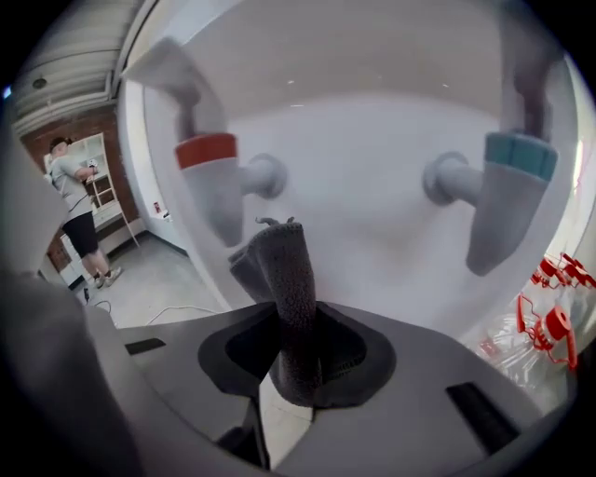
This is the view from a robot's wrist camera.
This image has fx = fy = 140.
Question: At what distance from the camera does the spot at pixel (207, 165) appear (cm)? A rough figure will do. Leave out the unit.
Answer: 4

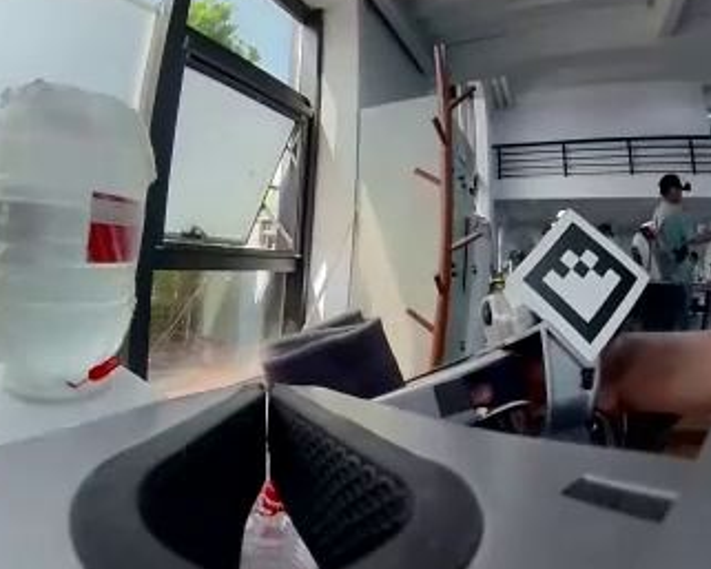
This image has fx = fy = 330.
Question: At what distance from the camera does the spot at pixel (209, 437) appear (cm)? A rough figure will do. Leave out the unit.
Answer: 8

